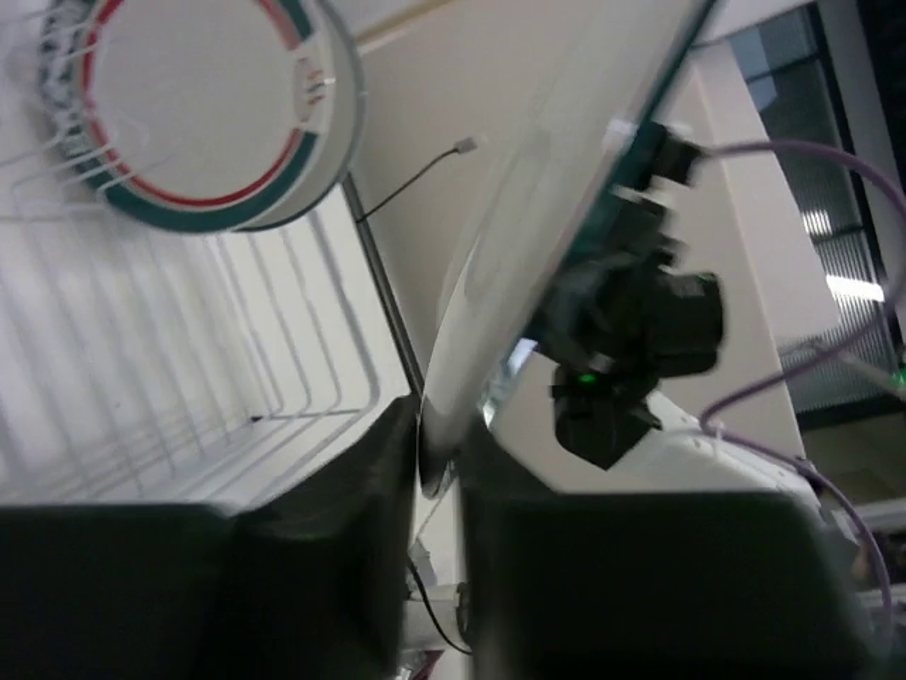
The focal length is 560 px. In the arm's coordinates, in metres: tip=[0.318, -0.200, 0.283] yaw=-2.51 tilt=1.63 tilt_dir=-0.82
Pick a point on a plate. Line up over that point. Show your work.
Plate: at (190, 109)
Going straight down, the gripper lands: left of the picture
Error right in the picture ≈ -0.054 m, ignoring height (the point only appears right of the landing spot because of the viewpoint)
Error up in the picture ≈ 0.296 m
Picture right, in the arm's axes = (cos(yaw), sin(yaw)) = (cos(-2.51), sin(-2.51)) = (-0.807, -0.590)
Picture up, in the arm's axes = (-sin(yaw), cos(yaw)) = (0.590, -0.807)
Move = error right × picture right + error up × picture up = -0.054 × (-0.807, -0.590) + 0.296 × (0.590, -0.807) = (0.218, -0.207) m
Target = tip + move = (0.318, -0.200) + (0.218, -0.207) = (0.536, -0.407) m
Distance to move = √(0.218² + (-0.207)²) = 0.301 m
Lined up already (within 0.02 m)? 0.301 ≥ 0.02, so no
